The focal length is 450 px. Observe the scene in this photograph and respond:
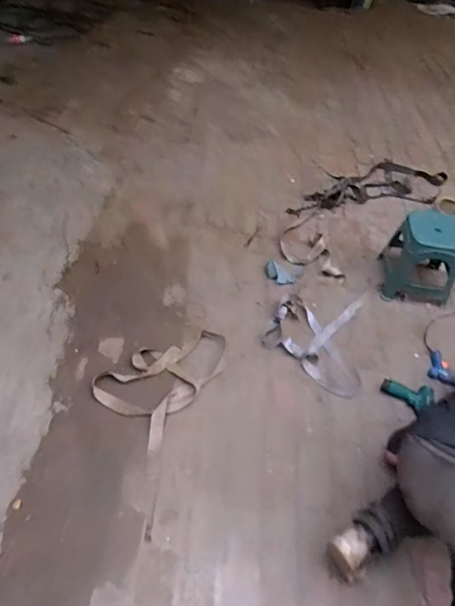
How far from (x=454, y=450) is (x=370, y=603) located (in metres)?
0.59

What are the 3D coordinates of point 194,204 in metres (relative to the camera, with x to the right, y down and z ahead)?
(-0.183, -0.553, 2.515)

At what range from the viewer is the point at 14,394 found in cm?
170.3

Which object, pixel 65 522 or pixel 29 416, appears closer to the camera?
pixel 65 522

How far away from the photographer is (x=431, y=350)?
1866 mm

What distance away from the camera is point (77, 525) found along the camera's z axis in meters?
1.41

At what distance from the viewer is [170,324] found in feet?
6.40

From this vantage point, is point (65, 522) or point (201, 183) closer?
point (65, 522)

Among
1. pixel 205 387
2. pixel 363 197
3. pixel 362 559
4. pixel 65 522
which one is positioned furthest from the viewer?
pixel 363 197

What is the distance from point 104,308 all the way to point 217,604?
1227mm

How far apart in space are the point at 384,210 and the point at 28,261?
1.86 meters

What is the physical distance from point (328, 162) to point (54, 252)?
163.8cm

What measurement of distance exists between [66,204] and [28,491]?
1.37 meters

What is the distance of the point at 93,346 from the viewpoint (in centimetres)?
186.4

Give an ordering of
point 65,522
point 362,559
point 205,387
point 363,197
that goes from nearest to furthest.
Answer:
point 362,559
point 65,522
point 205,387
point 363,197

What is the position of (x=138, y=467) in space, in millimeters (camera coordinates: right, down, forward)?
(-299, 556, 1517)

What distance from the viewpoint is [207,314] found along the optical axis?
6.561ft

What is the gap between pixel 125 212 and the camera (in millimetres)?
2319

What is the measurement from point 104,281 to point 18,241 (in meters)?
0.48

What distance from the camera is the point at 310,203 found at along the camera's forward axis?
2457 mm

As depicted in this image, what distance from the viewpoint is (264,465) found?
1586mm

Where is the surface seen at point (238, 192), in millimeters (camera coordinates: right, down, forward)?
(65, -627, 2564)

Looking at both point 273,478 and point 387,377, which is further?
point 387,377
